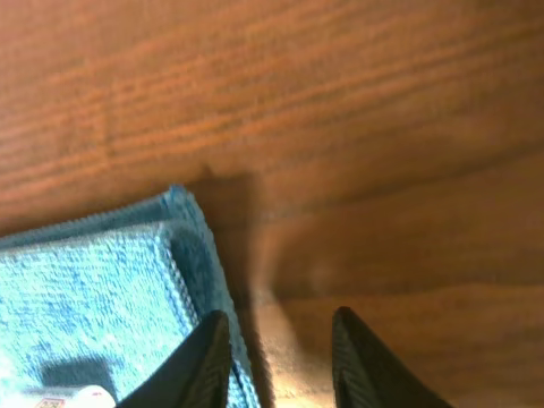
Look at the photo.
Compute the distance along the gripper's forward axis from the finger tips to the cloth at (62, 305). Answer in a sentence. Along the gripper's pointing direction, the cloth at (62, 305) lies ahead of the fingertips by 18 mm.
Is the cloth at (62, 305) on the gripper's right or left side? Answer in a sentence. Relative to the end effector, the cloth at (62, 305) falls on the left.
